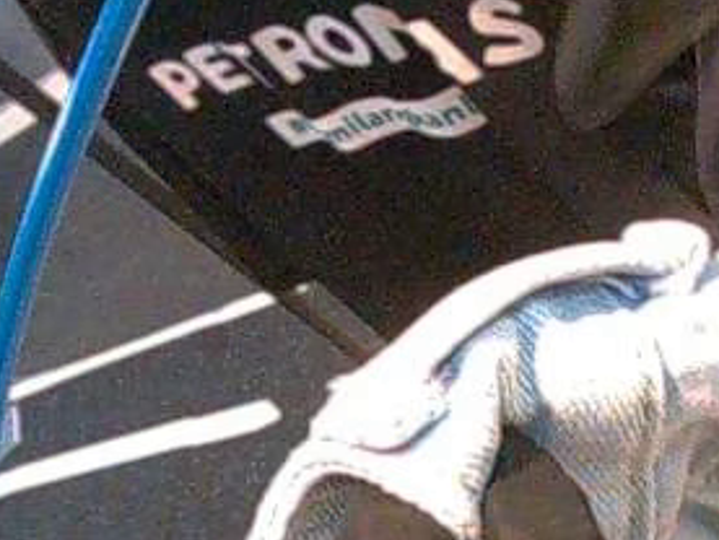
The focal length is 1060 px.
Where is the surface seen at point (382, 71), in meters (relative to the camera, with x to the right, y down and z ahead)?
(0.011, -0.095, 0.517)

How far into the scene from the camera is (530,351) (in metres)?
0.10

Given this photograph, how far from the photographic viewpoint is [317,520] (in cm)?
9.4

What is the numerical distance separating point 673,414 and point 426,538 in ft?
0.18

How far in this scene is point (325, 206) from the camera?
633 millimetres

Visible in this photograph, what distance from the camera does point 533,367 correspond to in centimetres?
10.3

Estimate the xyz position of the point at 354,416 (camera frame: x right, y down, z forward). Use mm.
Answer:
(0, 13, 92)

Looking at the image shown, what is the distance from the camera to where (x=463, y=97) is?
0.51m

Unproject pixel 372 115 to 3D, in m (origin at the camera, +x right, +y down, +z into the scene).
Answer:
(0.007, -0.079, 0.551)

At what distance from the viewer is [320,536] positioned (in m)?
0.09

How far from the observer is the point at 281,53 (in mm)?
535

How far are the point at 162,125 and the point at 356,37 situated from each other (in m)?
0.17

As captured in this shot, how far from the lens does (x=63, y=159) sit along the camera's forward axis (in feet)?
0.63

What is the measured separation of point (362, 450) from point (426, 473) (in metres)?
0.01

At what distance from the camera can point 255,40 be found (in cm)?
53.4
